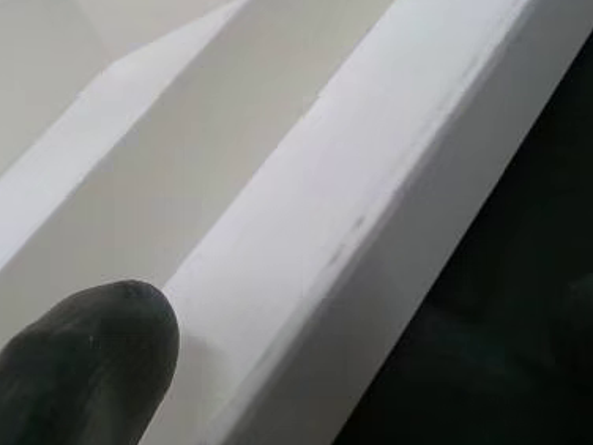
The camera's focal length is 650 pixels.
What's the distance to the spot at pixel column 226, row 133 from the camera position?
Approx. 13.1 centimetres
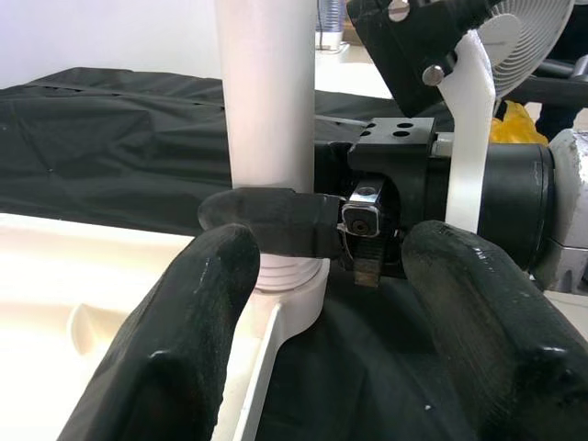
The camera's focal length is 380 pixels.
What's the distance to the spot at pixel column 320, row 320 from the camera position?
Approx. 21.5 centimetres
